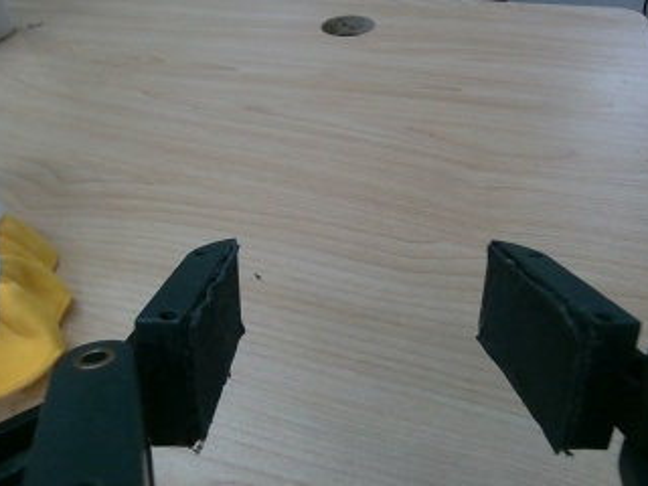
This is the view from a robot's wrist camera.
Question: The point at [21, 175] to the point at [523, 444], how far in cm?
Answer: approximately 31 centimetres

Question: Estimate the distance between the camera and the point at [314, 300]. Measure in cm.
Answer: approximately 19 centimetres

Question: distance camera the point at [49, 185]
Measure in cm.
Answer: approximately 26 centimetres

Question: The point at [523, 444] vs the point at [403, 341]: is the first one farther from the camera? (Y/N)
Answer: N

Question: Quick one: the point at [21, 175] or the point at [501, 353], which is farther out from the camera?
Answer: the point at [21, 175]

